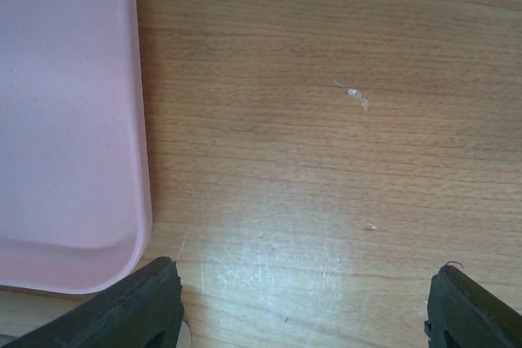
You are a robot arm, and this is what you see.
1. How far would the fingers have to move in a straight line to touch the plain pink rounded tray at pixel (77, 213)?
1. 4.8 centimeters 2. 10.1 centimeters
2
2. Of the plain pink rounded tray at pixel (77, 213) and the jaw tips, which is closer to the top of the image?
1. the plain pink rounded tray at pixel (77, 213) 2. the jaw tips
1
